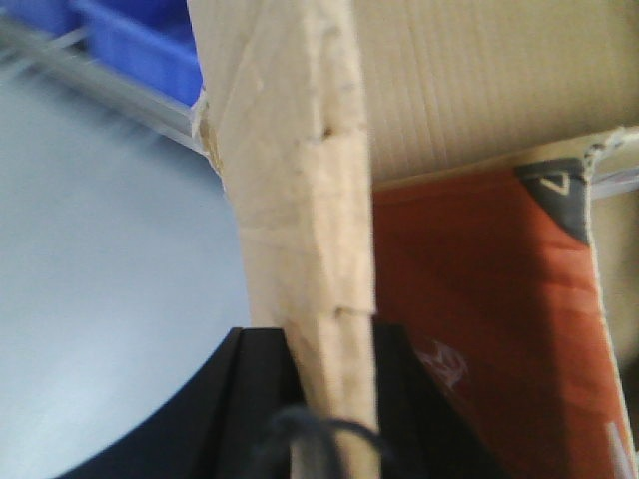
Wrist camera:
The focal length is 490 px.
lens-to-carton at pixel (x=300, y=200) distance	3.3 inches.
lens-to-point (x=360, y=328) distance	3.0 inches.
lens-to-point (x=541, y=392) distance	5.8 inches.
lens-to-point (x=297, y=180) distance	3.3 inches.
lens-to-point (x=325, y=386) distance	3.0 inches.
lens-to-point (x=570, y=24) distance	11.2 inches.
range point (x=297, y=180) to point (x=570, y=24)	10.7 inches.
